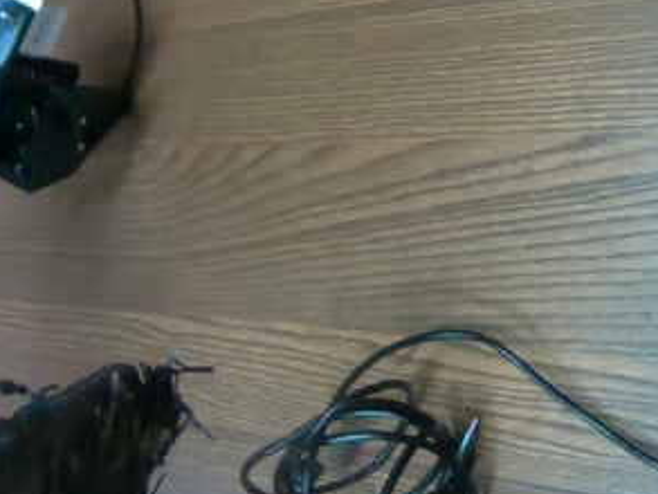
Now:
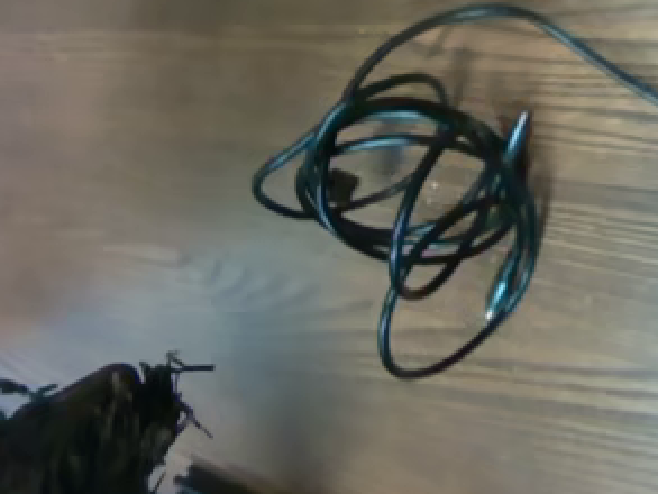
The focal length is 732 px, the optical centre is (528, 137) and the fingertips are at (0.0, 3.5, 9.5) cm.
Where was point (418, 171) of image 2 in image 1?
[379, 465]
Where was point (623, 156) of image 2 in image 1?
[552, 460]
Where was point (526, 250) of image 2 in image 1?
out of view
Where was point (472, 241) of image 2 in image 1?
out of view
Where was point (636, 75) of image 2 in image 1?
[568, 394]
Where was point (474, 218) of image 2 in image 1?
out of view
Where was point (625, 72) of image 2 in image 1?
[560, 392]
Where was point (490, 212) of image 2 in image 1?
out of view
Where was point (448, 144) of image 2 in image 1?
[419, 443]
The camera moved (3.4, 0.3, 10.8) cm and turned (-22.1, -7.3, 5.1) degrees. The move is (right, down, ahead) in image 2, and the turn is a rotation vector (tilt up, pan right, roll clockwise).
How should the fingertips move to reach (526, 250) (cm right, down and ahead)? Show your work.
Same point in image 1: out of view, so can't triangulate
Depth ≈ 35.3 cm
Right of the camera = (x - centre x) × depth / focal length = (526 - 528) × 35.3 / 732 = -0.1 cm
Down from the camera = (y - centre y) × depth / focal length = (250 - 137) × 35.3 / 732 = 5.4 cm
From the fingertips = (right, down, depth) - fingertips = (-0.1, 5.4, 35.3) - (0.0, 3.5, 9.5) = (-0.1, 1.9, 25.8) cm
Between the fingers? no
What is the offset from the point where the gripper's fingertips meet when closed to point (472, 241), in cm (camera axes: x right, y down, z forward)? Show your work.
Same point in image 1: out of view, so can't triangulate
Depth ≈ 35.1 cm
Right of the camera = (x - centre x) × depth / focal length = (472 - 528) × 35.1 / 732 = -2.7 cm
Down from the camera = (y - centre y) × depth / focal length = (241 - 137) × 35.1 / 732 = 5.0 cm
From the fingertips = (right, down, depth) - fingertips = (-2.7, 5.0, 35.1) - (0.0, 3.5, 9.5) = (-2.7, 1.5, 25.6) cm
Between the fingers? no
